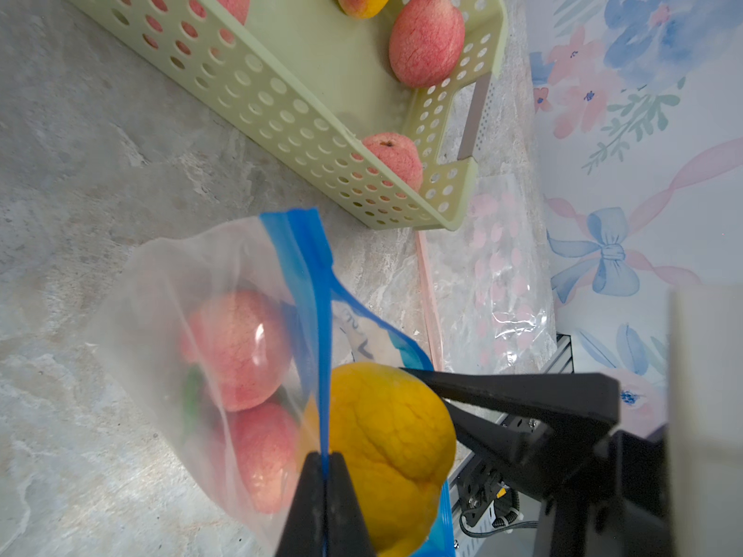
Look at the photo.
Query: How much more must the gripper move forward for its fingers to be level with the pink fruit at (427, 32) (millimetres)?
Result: 263 millimetres
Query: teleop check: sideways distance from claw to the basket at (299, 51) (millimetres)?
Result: left 21 millimetres
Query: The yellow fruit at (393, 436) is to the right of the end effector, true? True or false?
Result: true
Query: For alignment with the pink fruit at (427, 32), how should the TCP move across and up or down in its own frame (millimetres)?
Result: right 85 millimetres, up 147 millimetres
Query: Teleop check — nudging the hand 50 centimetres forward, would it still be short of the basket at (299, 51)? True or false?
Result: false
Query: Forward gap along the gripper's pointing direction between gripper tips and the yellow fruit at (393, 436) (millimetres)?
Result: 7 millimetres
